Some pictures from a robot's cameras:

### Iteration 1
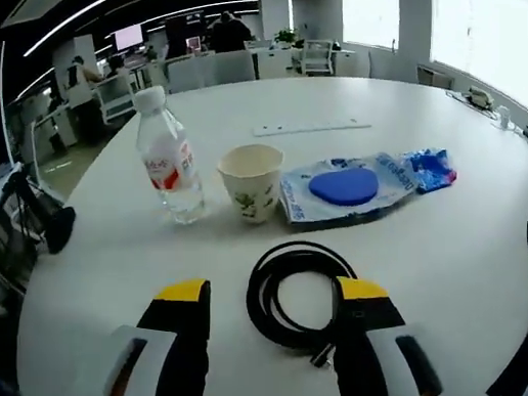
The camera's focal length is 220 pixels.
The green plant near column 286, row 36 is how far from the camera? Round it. About 9 feet from the camera.
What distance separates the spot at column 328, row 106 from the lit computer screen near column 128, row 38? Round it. approx 11 feet
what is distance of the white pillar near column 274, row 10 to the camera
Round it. I'd say 13 feet.
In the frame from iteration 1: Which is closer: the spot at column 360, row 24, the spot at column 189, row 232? the spot at column 189, row 232

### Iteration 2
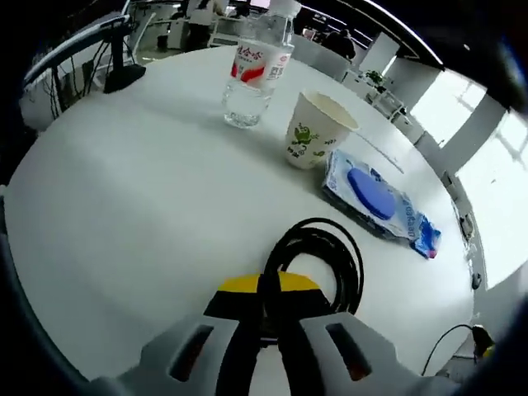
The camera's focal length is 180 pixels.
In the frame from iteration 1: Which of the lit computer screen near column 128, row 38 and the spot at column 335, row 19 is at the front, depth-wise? The nearer one is the lit computer screen near column 128, row 38.
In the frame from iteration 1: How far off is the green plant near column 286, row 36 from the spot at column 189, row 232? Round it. They're about 12 feet apart.
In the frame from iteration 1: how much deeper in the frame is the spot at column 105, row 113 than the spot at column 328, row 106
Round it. Just about 4 feet.
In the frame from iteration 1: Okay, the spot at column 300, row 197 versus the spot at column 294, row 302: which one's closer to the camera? It looks like the spot at column 294, row 302 is nearer.
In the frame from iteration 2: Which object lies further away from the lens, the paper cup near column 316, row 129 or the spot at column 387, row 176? The spot at column 387, row 176.
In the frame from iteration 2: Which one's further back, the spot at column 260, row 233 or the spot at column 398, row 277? Probably the spot at column 398, row 277.
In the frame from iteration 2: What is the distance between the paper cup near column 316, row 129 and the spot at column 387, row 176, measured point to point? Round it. Roughly 1 foot.
